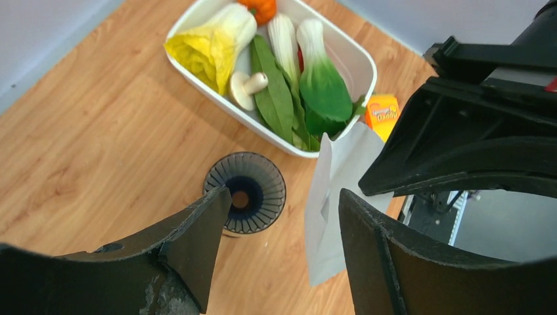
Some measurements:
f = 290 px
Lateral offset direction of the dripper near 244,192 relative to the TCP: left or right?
left

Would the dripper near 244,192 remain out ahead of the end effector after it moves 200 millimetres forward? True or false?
false

